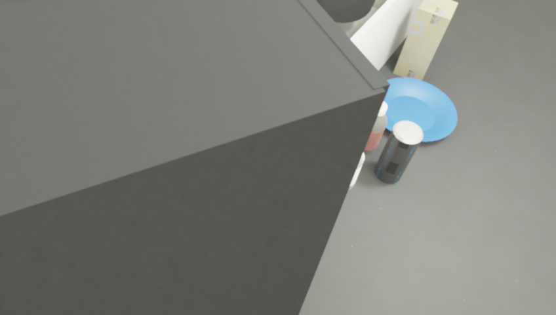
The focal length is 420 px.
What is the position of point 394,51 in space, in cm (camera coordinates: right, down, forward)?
(29.7, -27.0, 106.4)

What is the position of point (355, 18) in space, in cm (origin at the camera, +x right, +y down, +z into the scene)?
(18.2, -32.9, 98.5)

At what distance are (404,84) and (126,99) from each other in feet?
2.766

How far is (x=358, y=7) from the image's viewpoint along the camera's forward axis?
3.120ft

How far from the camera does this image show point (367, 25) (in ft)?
2.462

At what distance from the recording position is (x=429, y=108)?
37.17 inches

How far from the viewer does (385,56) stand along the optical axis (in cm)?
100.6

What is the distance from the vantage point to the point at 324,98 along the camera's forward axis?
9.38 inches

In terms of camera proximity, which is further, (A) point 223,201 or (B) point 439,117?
(B) point 439,117

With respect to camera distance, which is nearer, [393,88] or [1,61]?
[1,61]

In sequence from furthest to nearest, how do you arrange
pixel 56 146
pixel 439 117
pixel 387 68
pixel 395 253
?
pixel 387 68
pixel 439 117
pixel 395 253
pixel 56 146

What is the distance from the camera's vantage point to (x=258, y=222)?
0.305 meters

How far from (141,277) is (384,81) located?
206 mm

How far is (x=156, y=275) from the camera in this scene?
0.964 feet

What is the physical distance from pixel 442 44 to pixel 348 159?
94.1 centimetres

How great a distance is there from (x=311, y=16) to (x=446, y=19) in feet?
2.244

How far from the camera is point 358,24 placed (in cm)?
111.6

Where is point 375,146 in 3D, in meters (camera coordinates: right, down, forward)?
(0.196, -0.022, 0.841)

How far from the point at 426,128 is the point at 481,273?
324 millimetres

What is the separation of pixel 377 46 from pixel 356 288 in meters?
0.495

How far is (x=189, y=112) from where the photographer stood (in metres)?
0.224

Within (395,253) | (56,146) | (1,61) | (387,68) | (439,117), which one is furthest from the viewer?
(387,68)
